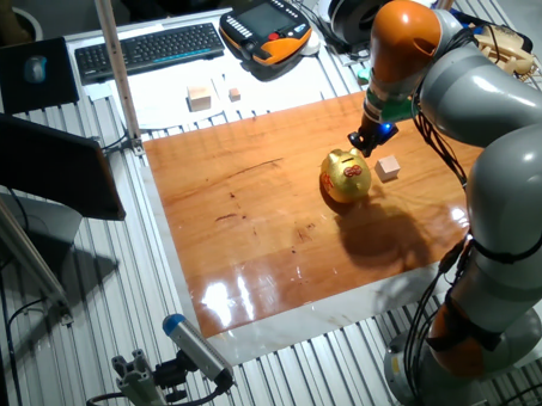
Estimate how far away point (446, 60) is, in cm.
87.4
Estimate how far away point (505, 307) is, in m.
0.873
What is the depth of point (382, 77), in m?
1.059
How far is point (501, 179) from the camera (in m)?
0.715
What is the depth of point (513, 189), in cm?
70.7
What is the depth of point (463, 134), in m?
0.860
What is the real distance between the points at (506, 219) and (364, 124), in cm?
55.1
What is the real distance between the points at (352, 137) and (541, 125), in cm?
53.9
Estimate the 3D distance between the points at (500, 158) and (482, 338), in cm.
34.3
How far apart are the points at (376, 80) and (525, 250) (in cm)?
47.1
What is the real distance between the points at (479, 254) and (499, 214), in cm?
14.7
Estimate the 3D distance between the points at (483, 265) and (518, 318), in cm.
11.5
